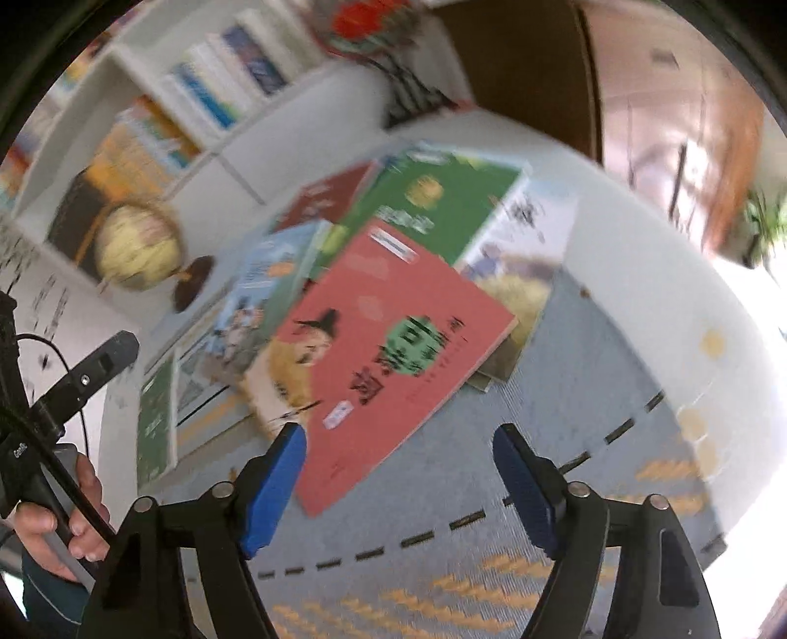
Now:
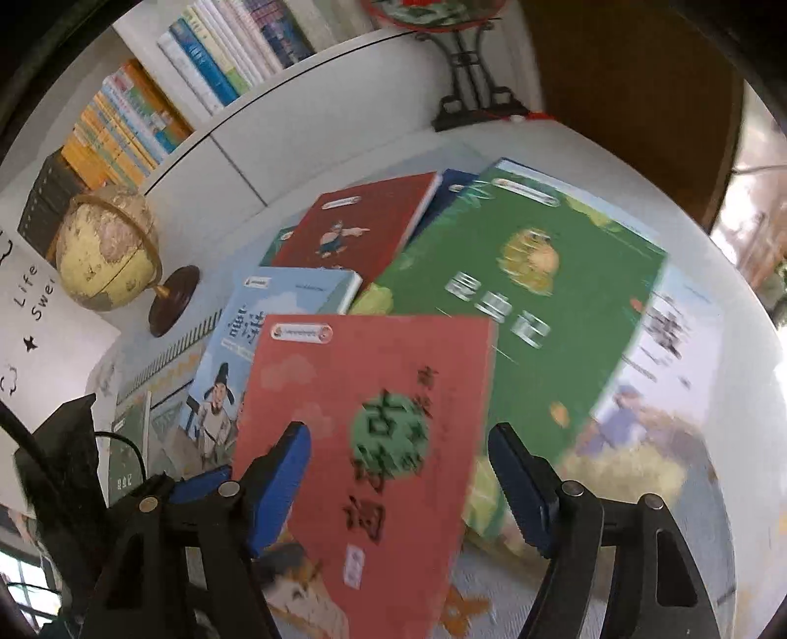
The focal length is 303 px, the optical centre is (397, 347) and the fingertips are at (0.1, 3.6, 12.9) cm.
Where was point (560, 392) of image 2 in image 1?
[439, 249]
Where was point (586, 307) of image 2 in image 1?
[457, 208]
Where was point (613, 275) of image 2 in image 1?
[478, 189]
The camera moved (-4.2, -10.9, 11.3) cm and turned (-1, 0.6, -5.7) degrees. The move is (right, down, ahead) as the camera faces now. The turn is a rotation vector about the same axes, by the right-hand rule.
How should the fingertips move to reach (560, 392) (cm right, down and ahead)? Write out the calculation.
Match in image 1: (439, 249)
Lens distortion: too large to triangulate
Depth by eye ~ 13.6 cm
Right of the camera ~ 8.3 cm
Down from the camera ~ 2.2 cm
From the fingertips = (right, down, depth) - fingertips = (8.3, 2.2, 13.6) - (0.1, 3.6, 12.9) = (8.2, -1.4, 0.7) cm
Between the fingers? no
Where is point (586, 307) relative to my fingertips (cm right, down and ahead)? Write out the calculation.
Match in image 1: (457, 208)
Lens distortion: too large to triangulate
Depth by eye ~ 15.0 cm
Right of the camera ~ 10.9 cm
Down from the camera ~ -2.3 cm
From the fingertips = (right, down, depth) - fingertips = (10.9, -2.3, 15.0) - (0.1, 3.6, 12.9) = (10.8, -5.9, 2.1) cm
Between the fingers? no
